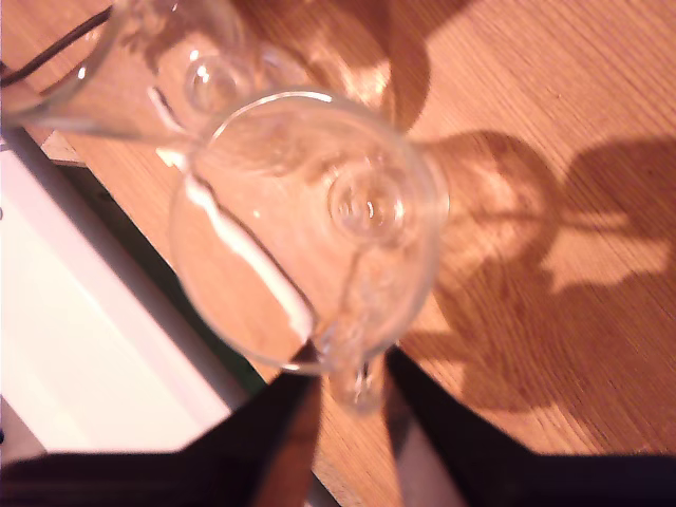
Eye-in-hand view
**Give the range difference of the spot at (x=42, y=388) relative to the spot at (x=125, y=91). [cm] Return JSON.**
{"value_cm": 4.4}

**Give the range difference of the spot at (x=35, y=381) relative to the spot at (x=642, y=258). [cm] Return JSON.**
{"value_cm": 7.8}

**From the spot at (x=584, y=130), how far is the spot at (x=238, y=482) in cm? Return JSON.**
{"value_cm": 18.5}

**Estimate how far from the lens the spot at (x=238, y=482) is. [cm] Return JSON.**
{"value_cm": 6.3}

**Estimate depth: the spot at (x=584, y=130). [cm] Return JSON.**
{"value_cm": 19.0}

